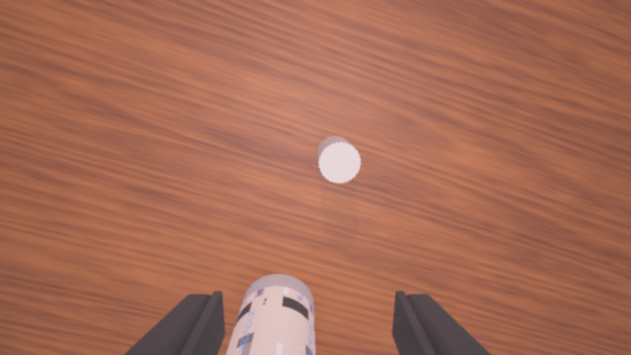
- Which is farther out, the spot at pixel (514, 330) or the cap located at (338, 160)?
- The spot at pixel (514, 330)
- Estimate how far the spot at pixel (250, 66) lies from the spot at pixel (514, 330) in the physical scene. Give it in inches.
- ~12 in
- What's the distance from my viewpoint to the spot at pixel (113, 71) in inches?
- ~7 in
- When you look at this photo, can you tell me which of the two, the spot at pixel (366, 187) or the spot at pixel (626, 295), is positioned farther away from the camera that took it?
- The spot at pixel (626, 295)
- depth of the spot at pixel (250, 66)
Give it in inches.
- ~7 in
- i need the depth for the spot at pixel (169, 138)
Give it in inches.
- ~7 in
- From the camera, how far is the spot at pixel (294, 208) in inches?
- ~8 in
